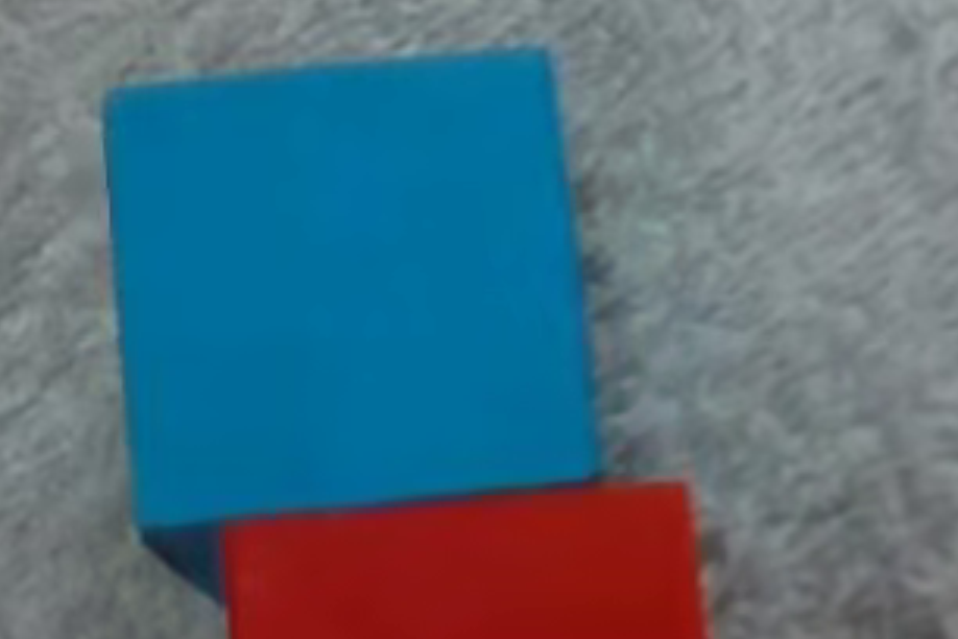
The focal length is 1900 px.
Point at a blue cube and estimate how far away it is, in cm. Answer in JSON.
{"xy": [349, 267], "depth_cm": 16.2}
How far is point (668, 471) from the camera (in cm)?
19.8
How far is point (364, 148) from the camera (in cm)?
16.4
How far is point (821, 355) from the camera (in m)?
0.201
